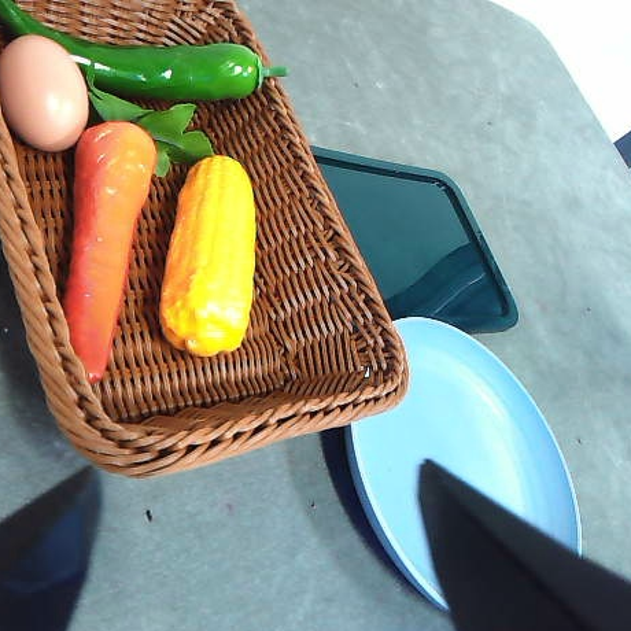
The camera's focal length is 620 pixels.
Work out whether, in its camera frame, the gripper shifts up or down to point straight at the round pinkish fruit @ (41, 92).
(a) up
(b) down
a
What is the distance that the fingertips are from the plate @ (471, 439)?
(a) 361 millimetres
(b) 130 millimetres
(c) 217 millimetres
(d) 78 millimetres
a
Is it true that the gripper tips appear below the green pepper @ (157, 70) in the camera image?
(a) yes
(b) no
a
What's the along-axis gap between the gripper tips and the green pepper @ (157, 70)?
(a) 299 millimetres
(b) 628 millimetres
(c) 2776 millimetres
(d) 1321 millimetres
a
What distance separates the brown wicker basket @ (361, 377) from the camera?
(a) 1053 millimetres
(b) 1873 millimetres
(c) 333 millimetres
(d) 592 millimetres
c
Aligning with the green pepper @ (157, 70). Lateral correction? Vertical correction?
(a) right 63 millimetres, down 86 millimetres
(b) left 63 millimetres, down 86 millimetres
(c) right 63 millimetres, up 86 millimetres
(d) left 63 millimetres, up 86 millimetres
d
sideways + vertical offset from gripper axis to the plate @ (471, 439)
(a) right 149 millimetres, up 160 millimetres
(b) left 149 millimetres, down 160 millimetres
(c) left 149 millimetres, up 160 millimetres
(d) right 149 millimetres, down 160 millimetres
d
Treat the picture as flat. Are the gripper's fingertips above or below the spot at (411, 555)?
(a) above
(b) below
a
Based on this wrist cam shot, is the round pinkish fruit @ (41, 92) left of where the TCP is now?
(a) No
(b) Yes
b
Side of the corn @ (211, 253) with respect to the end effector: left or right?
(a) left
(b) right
a
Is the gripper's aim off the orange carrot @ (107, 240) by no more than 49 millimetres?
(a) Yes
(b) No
b
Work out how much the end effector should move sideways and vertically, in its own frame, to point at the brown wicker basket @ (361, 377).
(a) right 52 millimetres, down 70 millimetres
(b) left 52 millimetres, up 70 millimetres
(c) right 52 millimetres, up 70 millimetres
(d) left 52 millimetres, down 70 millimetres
a
